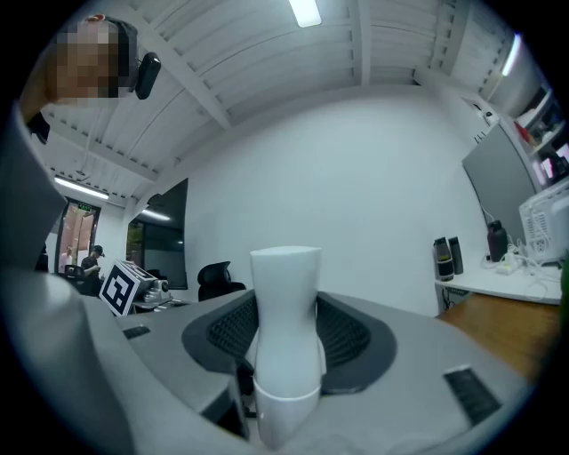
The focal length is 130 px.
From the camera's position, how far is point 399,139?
0.727 meters

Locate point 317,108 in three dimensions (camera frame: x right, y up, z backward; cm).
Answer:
(29.7, 109.7, -100.6)

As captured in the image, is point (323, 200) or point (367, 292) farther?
point (323, 200)

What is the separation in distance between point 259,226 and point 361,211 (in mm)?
677

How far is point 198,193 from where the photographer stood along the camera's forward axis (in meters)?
1.245

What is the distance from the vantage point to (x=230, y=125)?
4.308 feet

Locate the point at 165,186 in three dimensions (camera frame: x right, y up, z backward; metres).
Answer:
(-1.868, 0.610, -1.620)

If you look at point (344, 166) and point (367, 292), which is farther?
point (344, 166)

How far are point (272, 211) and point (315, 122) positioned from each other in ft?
2.873

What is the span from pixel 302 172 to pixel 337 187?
0.269 m

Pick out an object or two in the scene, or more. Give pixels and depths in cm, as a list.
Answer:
- bottle (285, 285): 9.0 cm

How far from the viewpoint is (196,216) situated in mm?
1178

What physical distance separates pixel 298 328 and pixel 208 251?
1.162 m

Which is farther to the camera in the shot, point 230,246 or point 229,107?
point 229,107

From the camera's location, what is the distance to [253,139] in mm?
1156

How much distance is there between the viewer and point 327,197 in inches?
32.46

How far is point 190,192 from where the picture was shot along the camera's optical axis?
4.292 feet

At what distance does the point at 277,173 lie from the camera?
0.978m
